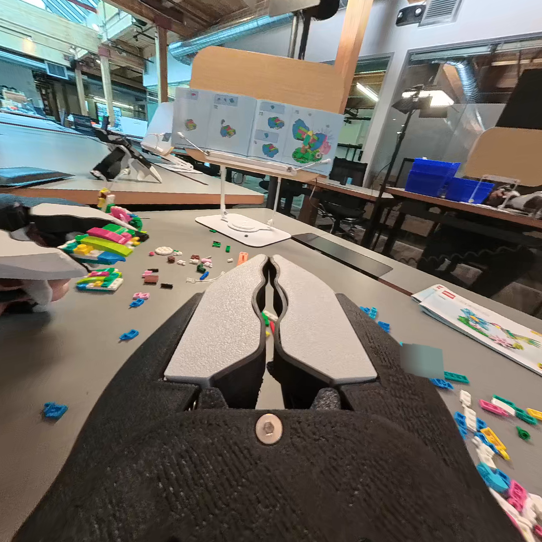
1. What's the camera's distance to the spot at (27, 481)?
About 5.2 in.
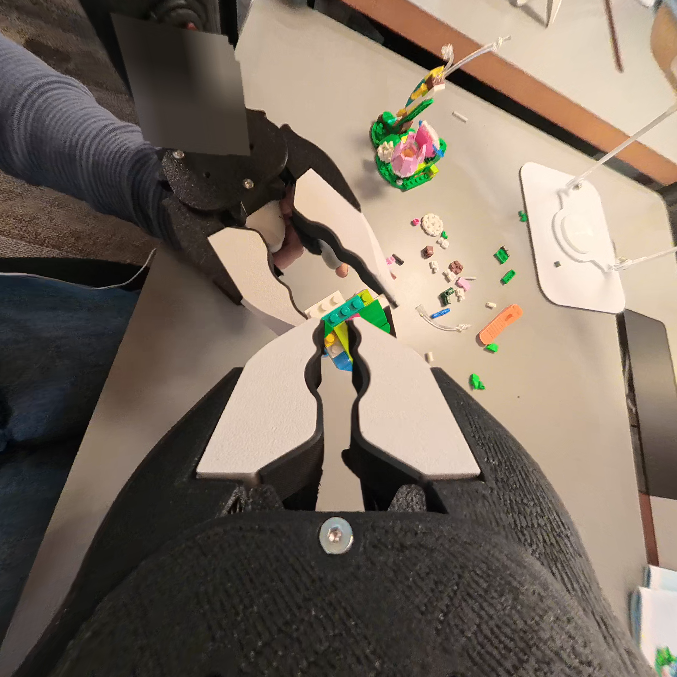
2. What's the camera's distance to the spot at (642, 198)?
About 20.1 in.
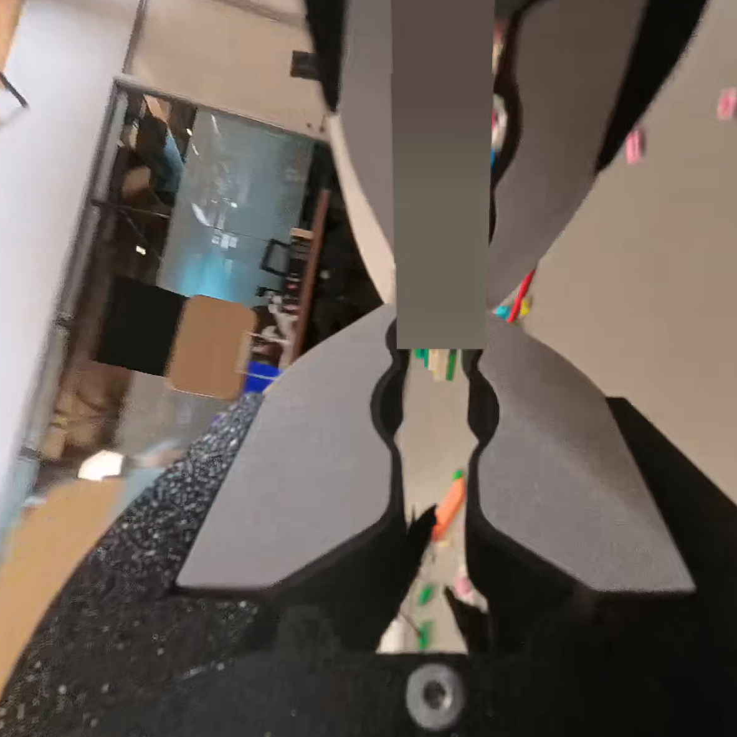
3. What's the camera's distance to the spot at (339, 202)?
About 167.9 in.
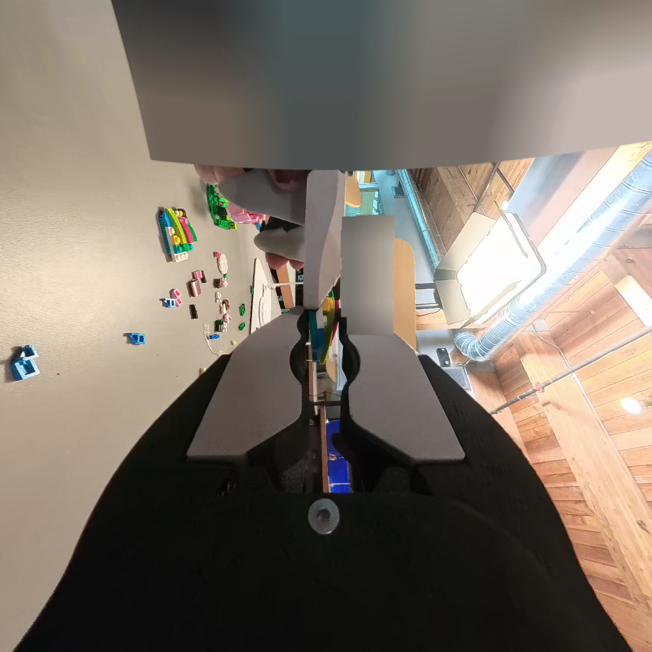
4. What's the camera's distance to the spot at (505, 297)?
About 29.6 in.
